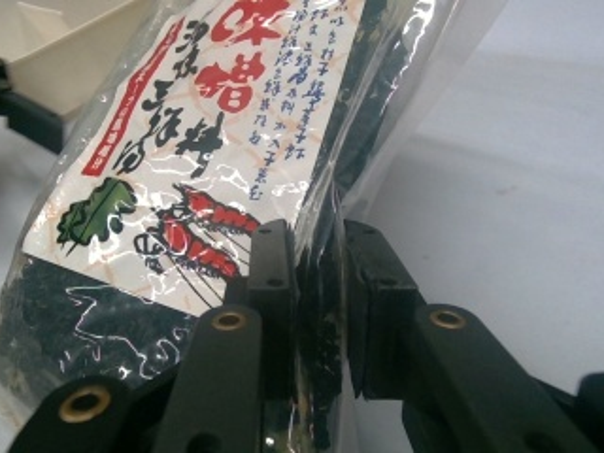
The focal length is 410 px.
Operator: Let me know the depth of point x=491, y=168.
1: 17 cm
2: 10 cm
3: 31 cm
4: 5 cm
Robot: 1
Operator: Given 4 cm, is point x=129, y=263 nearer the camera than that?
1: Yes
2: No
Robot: 2
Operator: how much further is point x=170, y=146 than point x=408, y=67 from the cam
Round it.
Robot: 2 cm
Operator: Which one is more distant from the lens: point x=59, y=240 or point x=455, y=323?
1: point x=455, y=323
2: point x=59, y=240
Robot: 2
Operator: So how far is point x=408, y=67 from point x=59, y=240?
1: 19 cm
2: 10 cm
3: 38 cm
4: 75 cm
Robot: 2
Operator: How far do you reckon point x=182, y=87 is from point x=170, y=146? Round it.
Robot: 3 cm
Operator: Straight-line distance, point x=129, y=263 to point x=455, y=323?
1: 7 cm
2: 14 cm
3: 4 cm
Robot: 1
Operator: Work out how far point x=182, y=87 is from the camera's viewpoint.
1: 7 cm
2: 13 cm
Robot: 2
